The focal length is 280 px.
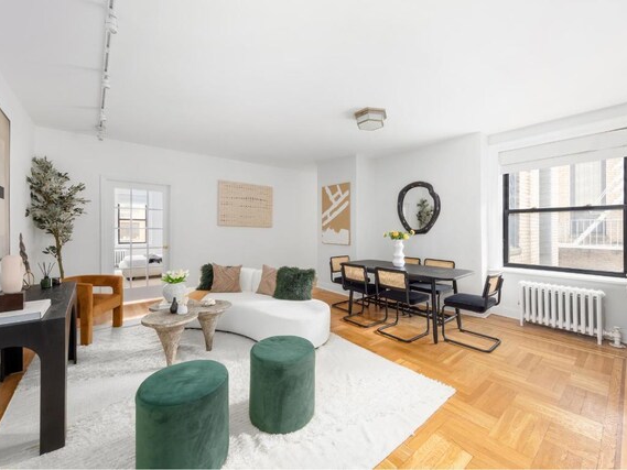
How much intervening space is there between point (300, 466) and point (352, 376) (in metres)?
0.96

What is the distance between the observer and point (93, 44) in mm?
2141

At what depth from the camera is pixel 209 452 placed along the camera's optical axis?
1402 mm

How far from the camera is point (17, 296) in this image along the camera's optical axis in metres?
1.67

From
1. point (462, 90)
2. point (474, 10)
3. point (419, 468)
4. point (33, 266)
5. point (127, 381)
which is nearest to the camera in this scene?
point (419, 468)

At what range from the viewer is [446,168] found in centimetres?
442

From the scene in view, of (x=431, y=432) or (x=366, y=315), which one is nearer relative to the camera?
(x=431, y=432)

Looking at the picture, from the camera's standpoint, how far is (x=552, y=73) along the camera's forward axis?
250cm

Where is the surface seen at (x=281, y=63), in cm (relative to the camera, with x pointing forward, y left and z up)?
(236, 27, 144)

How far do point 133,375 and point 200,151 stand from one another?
3894 mm

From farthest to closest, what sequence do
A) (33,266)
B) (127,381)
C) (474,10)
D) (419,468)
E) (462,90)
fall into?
(33,266) > (462,90) > (127,381) > (474,10) > (419,468)

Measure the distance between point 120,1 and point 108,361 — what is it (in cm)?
283

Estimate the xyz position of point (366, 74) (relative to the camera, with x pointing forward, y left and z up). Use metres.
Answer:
(2.52, -0.47, 1.43)

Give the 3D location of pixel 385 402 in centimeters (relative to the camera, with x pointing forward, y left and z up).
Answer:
(204, -52, -121)

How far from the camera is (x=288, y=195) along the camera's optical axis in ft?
21.5

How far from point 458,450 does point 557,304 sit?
2835 millimetres

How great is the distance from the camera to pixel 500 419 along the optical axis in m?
1.89

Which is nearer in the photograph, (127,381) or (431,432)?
(431,432)

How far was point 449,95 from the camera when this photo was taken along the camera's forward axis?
9.61ft

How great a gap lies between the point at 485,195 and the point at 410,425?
3485mm

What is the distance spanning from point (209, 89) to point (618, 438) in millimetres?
4110

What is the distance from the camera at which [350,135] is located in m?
4.22

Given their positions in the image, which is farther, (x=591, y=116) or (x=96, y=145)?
(x=96, y=145)
